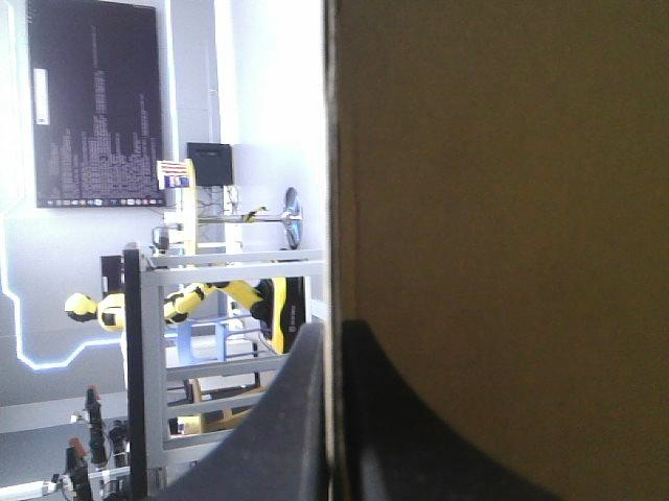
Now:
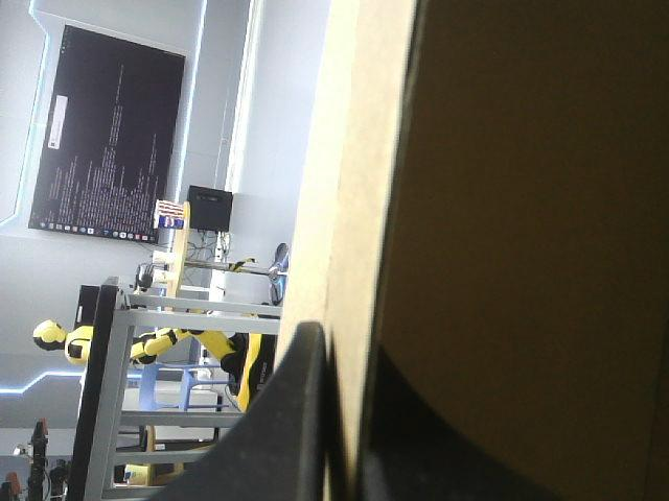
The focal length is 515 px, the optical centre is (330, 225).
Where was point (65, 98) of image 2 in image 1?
[43, 71]
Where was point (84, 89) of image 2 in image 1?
[59, 58]
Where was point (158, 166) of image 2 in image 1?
[151, 127]
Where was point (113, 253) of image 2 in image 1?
[125, 221]
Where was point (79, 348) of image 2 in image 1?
[113, 315]
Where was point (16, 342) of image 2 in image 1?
[51, 319]
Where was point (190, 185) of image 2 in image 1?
[187, 142]
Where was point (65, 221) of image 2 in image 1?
[71, 196]
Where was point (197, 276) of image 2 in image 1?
[212, 231]
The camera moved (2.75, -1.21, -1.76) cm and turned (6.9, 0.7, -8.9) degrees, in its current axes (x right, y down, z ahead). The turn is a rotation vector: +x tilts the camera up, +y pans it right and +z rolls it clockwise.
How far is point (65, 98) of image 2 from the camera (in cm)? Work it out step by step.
Match in image 1: (43, 71)
Lens distortion: small
Without the rotation = (43, 71) rotated by (-6.9, -0.7, 8.9) degrees = (66, 94)
Shift in y = 94 - 98 = -4 px, too small to triangulate
Depth by eye ≈ 464.1 cm
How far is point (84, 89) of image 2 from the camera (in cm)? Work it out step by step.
Match in image 1: (59, 58)
Lens distortion: small
Without the rotation = (59, 58) rotated by (-6.9, -0.7, 8.9) degrees = (84, 85)
Shift in y = 85 - 89 = -4 px, too small to triangulate
Depth by eye ≈ 469.0 cm
